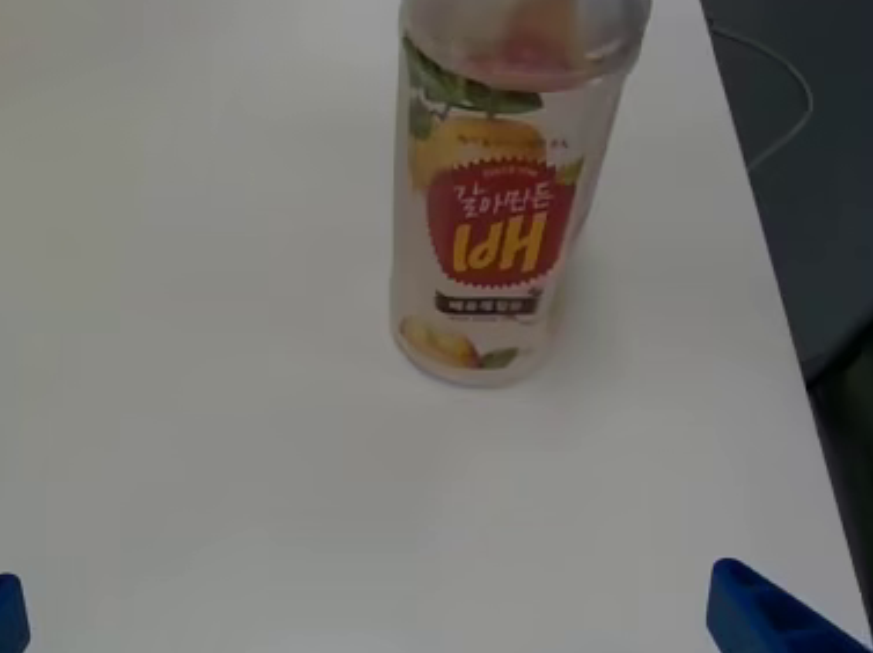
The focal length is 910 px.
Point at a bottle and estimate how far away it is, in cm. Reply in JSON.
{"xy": [519, 26], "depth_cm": 22.5}
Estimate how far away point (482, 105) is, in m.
0.240
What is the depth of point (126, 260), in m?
0.385
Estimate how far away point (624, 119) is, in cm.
43.8
